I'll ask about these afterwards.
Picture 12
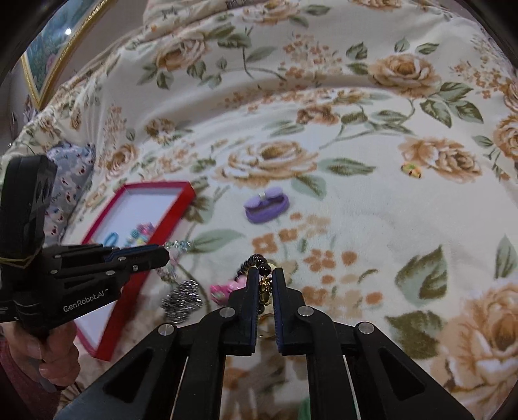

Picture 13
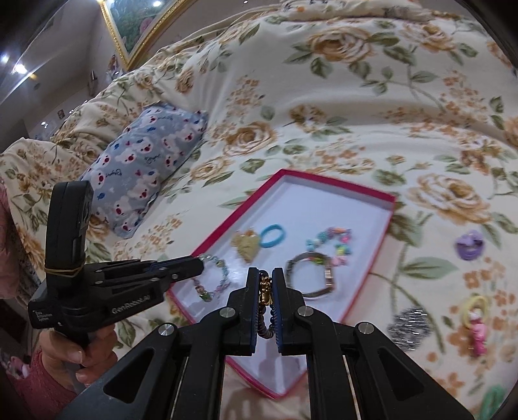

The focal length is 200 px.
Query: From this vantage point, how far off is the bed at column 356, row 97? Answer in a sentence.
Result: The bed at column 356, row 97 sits about 384 mm away.
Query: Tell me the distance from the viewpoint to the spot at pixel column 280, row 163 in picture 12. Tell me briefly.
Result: About 272 mm from the camera.
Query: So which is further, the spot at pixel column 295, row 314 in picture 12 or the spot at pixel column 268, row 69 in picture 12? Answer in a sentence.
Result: The spot at pixel column 268, row 69 in picture 12 is farther.
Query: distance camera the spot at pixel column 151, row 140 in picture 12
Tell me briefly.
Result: Looks like 501 mm.
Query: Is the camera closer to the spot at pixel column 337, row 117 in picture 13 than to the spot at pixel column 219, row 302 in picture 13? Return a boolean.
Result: False
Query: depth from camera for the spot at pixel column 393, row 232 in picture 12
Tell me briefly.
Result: Roughly 159 mm.
